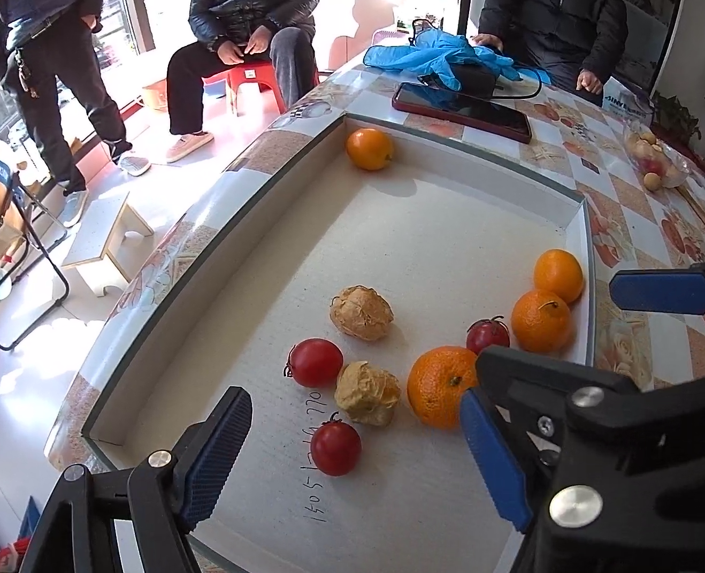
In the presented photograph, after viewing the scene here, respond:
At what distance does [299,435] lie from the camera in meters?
0.142

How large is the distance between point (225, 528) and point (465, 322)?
0.166 meters

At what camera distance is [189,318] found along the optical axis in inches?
6.52

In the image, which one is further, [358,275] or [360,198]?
[360,198]

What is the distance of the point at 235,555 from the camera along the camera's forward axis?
0.105 metres

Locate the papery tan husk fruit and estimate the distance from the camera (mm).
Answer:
(367,393), 133 mm

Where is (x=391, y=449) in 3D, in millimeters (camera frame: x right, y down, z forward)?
(18, 75, 139)

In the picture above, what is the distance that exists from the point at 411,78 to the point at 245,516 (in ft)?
1.622

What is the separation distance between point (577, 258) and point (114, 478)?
262 millimetres

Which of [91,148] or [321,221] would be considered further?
[91,148]

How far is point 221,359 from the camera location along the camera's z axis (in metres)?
0.162

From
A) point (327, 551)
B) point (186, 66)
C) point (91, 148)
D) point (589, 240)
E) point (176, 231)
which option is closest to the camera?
point (327, 551)

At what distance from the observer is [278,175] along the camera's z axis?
20.1 centimetres

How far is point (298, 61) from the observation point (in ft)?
3.087

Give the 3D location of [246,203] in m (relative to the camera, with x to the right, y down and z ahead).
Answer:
(-0.062, -0.050, 0.183)

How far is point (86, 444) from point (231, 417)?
3.69 inches

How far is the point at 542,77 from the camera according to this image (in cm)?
88.9

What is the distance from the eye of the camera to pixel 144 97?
1235 millimetres
